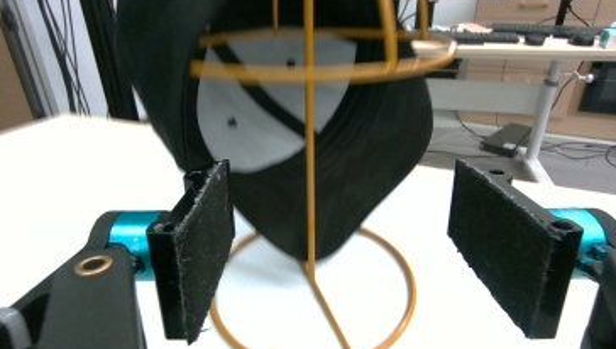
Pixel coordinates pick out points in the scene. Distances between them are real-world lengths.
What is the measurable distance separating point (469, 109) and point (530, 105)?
0.268m

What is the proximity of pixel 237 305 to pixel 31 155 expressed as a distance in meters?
0.460

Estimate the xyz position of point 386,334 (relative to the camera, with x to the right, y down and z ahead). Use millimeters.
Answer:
(52, 106, 245)

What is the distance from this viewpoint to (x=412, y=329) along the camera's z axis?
0.247m

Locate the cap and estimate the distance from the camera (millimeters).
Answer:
[285,119], 308 millimeters

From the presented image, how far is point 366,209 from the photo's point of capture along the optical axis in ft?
0.990

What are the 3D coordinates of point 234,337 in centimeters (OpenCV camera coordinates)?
(-4.8, 10.7, 24.2)

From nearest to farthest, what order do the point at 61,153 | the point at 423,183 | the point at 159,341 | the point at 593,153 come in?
the point at 159,341 → the point at 423,183 → the point at 61,153 → the point at 593,153

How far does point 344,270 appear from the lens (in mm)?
301

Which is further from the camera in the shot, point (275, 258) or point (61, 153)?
point (61, 153)

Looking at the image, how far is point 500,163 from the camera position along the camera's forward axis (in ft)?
6.204

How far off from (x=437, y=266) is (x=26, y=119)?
207.4cm

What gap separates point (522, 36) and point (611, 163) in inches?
37.55

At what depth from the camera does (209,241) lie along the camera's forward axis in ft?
0.284

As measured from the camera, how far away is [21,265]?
0.316 metres

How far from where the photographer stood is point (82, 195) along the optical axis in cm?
42.3

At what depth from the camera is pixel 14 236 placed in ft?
1.164

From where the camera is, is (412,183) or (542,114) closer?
(412,183)
